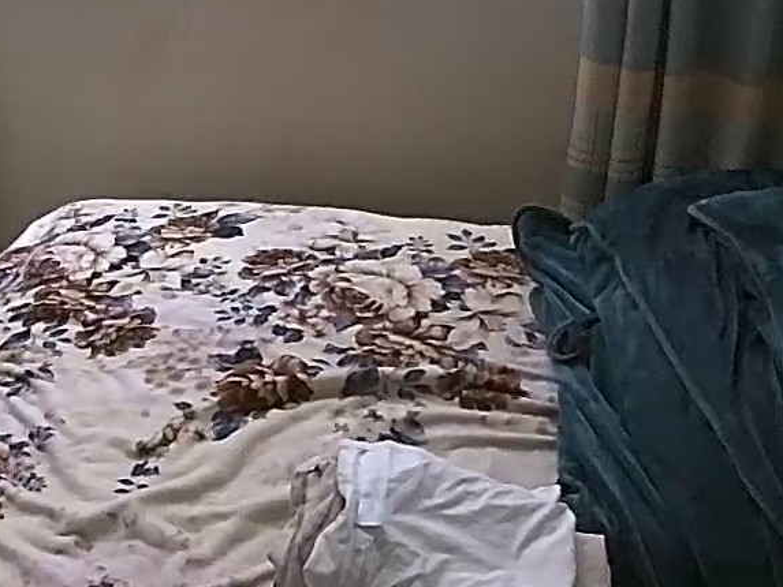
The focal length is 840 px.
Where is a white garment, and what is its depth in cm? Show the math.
Position in the image: (432, 549)
Edges: (332, 519), (572, 586)
Span in pixels = sqrt((572 - 332)^2 + (586 - 519)^2) = 249 px
Physical span: about 21.9 cm
Distance = focal length * physical span / span in pixels = 840 * 21.9 / 249 = 73.9 cm
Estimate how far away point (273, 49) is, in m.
1.866
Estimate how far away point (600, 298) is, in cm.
121.8
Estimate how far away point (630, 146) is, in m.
1.590
